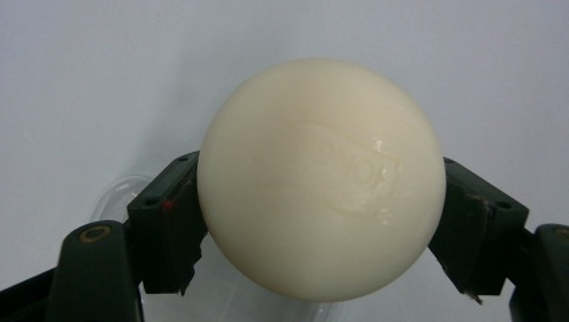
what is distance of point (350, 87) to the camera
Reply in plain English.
2.7 inches from the camera.

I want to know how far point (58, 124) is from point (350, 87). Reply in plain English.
The distance is about 7.5 inches.

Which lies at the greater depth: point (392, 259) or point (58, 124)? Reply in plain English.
Point (58, 124) is the more distant one.

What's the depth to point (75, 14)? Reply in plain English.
Somewhere near 7.3 inches.

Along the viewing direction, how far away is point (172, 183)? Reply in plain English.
3.0 inches, roughly.

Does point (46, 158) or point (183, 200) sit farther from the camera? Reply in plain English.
Point (46, 158).

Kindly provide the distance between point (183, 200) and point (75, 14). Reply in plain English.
Looks like 7.4 inches.

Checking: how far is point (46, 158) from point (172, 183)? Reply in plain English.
Roughly 6.0 inches in a straight line.

